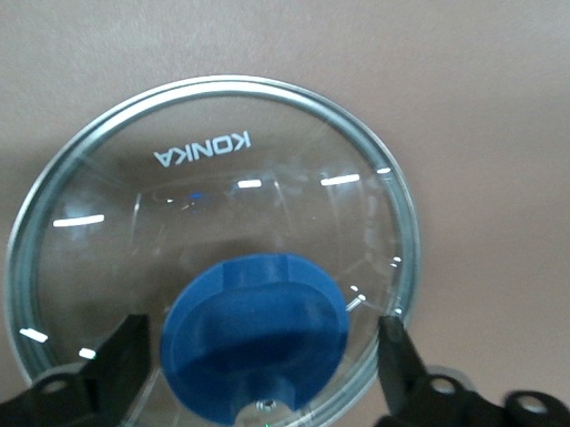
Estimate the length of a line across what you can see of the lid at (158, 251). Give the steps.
Real size: about 17.3 cm
Opposite edges: (9, 251), (418, 251)
Size in the image = 418 - 9 = 409 px
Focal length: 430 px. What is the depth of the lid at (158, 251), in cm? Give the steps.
Distance from the camera = focal length * real size / size in the image = 430 * 17.3 / 409 = 18.2 cm
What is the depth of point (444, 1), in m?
0.195
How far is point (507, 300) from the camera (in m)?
0.229
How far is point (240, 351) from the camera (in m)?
0.133
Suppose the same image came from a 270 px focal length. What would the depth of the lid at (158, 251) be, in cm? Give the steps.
Distance from the camera = focal length * real size / size in the image = 270 * 17.3 / 409 = 11.4 cm
